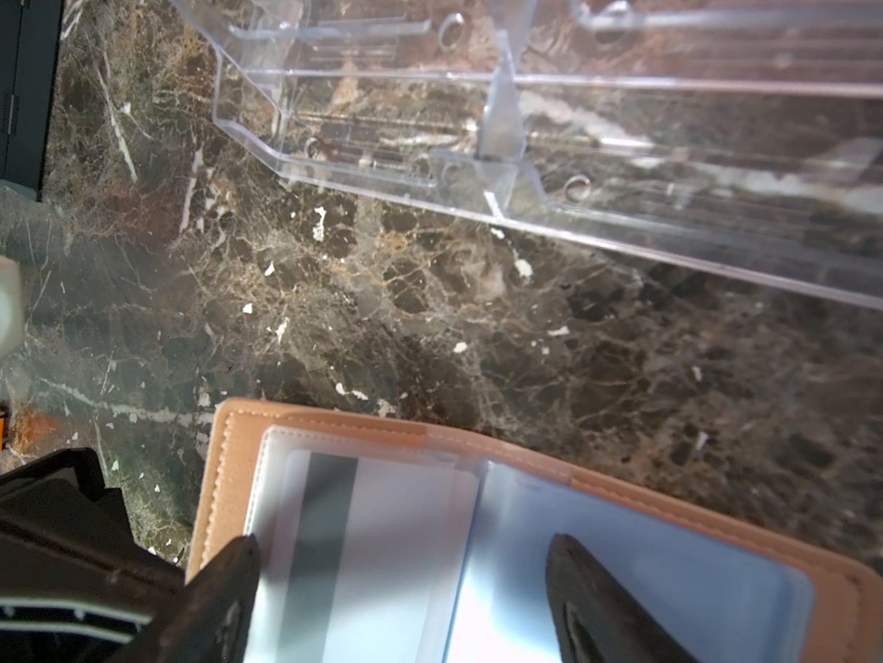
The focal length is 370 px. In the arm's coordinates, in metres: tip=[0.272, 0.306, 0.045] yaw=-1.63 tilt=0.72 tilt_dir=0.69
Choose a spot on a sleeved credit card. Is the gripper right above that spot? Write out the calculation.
Sleeved credit card: pixel (332, 517)
Spot straight below the gripper: (395, 556)
Gap right in the picture ≈ -0.012 m
Gap up in the picture ≈ 0.010 m
Picture right, in the arm's axes = (cos(yaw), sin(yaw)) = (cos(-1.63), sin(-1.63)) = (-0.059, -0.998)
Picture up, in the arm's axes = (-sin(yaw), cos(yaw)) = (0.998, -0.059)
Move = gap right × picture right + gap up × picture up = -0.012 × (-0.059, -0.998) + 0.010 × (0.998, -0.059) = (0.011, 0.011) m
Goal = tip + move = (0.272, 0.306) + (0.011, 0.011) = (0.283, 0.317) m
Length of the move = √(0.011² + 0.011²) = 0.016 m
Lined up (within 0.02 m)? 0.016 < 0.02, so yes
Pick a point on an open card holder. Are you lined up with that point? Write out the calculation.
Open card holder: pixel (228, 459)
Spot straight below the gripper: (395, 556)
Gap right in the picture ≈ -0.039 m
Gap up in the picture ≈ 0.023 m
Picture right, in the arm's axes = (cos(yaw), sin(yaw)) = (cos(-1.63), sin(-1.63)) = (-0.059, -0.998)
Picture up, in the arm's axes = (-sin(yaw), cos(yaw)) = (0.998, -0.059)
Move = gap right × picture right + gap up × picture up = -0.039 × (-0.059, -0.998) + 0.023 × (0.998, -0.059) = (0.025, 0.038) m
Goal = tip + move = (0.272, 0.306) + (0.025, 0.038) = (0.297, 0.344) m
Length of the move = √(0.025² + 0.038²) = 0.045 m
Lined up (within 0.02 m)? 0.045 ≥ 0.02, so no
